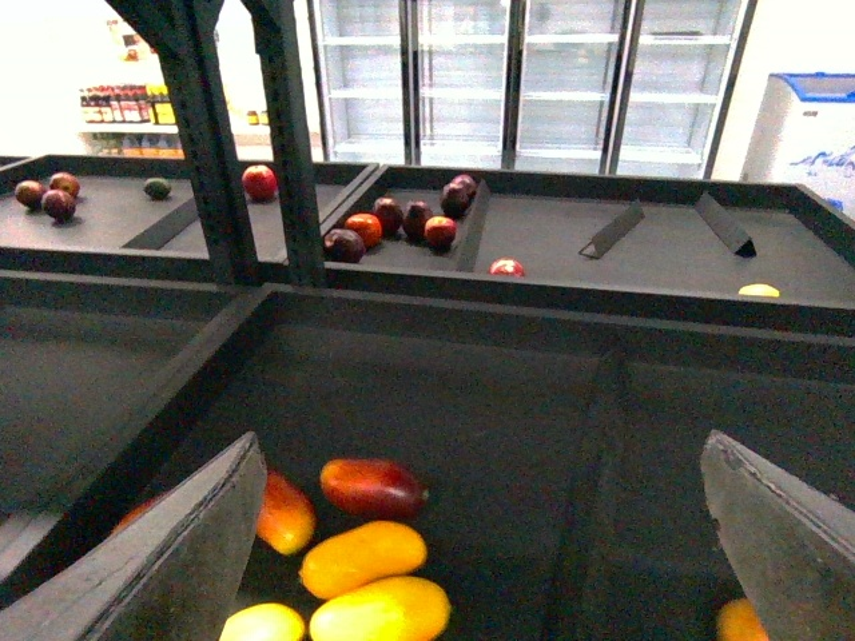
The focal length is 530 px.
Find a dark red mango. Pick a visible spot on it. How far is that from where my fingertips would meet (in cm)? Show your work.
Where the fingertips would meet: pixel (470, 446), depth ≈ 10.0 cm
Dark red mango: pixel (373, 488), depth ≈ 55.9 cm
Ahead = object depth − fingertip depth = 55.9 − 10.0 = 45.9 cm
Right of the fingertips ≈ -6.6 cm
Down from the fingertips ≈ 14.7 cm
Distance = √(ahead² + right² + down²) = √(45.9² + (-6.6)² + 14.7²) = 48.6 cm
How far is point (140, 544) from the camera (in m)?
0.07
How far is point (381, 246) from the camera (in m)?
1.23
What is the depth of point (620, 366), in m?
0.79
